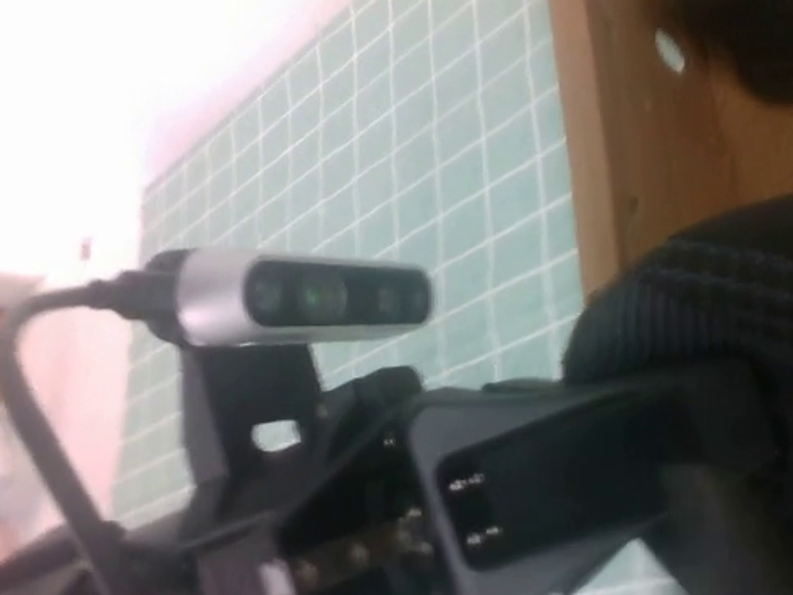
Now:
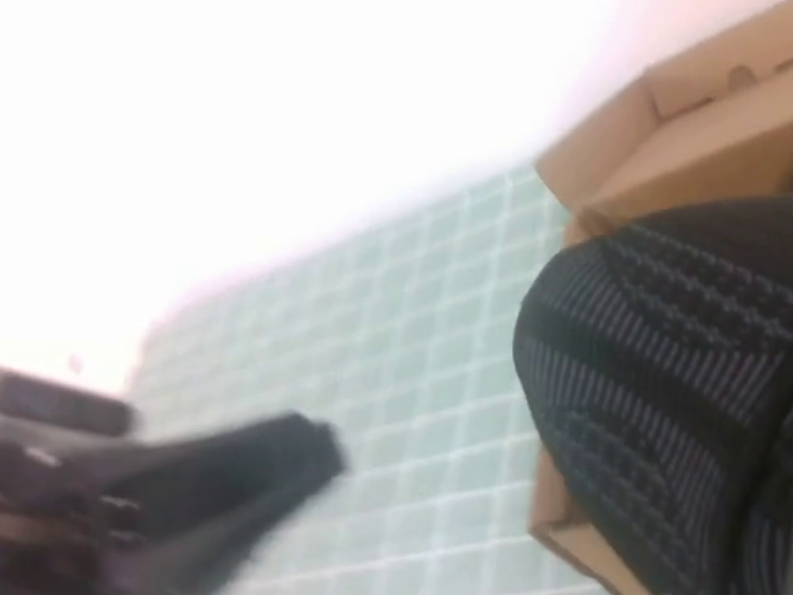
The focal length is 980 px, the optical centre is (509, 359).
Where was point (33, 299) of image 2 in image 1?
[14, 190]
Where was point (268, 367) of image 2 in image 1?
[269, 199]
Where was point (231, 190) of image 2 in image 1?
[166, 12]
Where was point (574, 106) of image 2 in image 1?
out of view
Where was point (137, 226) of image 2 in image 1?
[84, 82]
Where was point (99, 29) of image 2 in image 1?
out of view
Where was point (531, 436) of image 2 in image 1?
[559, 198]
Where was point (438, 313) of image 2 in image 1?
[427, 91]
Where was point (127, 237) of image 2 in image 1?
[80, 97]
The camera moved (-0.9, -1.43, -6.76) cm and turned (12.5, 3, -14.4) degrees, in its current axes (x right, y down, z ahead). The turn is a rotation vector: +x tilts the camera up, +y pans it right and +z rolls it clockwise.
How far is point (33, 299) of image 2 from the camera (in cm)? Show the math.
Same point in image 1: (14, 190)
Lens distortion: small
Without the rotation = (14, 190) rotated by (-12.5, -3, 14.4) degrees = (-6, 278)
Parallax in x = -6 − 33 = -39 px
Pixels from centre = -6 − 509 = -515 px
Depth = (focal length × move right − pixels from centre × move ahead) / parallax = (980 × (-0.9) − (-515) × (-6.76)) / (-39) = (-882 − 3481.4) / (-39) = -4363.4 / (-39) = 111.9 cm
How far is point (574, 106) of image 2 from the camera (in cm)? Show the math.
Same point in image 1: out of view, so can't triangulate
Depth by eye ≈ 79.1 cm
